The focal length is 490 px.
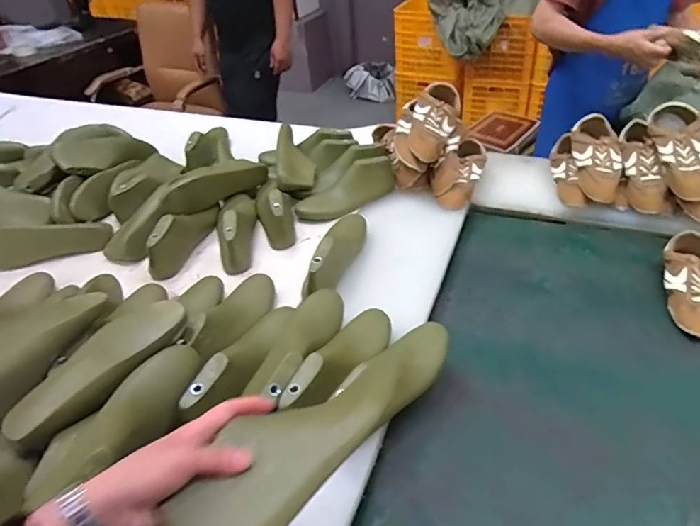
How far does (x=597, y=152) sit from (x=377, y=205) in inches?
20.47

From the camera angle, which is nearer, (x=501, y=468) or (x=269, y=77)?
(x=501, y=468)

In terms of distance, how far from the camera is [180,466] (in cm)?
38.4

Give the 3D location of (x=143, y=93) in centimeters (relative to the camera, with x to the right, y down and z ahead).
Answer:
(-101.5, -84.3, 258.3)

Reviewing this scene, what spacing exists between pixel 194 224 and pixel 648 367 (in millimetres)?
908

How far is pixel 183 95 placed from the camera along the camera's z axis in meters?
2.176

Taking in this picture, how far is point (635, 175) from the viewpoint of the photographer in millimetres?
1043

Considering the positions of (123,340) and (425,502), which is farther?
(123,340)

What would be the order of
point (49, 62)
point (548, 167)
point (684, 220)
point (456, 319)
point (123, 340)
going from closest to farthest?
point (123, 340), point (456, 319), point (684, 220), point (548, 167), point (49, 62)

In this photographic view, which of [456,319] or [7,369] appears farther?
[456,319]

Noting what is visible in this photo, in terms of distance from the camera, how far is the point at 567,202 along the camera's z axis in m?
1.108

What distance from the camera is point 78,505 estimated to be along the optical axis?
36.3 cm

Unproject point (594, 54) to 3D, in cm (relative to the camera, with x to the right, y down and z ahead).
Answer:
(71.8, -61.1, 138.1)

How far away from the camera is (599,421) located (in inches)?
27.34

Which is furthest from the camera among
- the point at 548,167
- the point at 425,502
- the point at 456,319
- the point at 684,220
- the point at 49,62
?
the point at 49,62

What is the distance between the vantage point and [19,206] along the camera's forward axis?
1.203 m

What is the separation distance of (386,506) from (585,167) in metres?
0.855

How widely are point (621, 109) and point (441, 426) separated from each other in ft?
3.977

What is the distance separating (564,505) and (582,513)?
0.078ft

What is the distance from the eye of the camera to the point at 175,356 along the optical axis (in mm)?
711

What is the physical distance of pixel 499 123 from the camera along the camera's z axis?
1909 mm

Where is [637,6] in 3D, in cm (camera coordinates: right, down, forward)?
(83.5, -74.6, 135.2)

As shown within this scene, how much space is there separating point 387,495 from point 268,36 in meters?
1.914
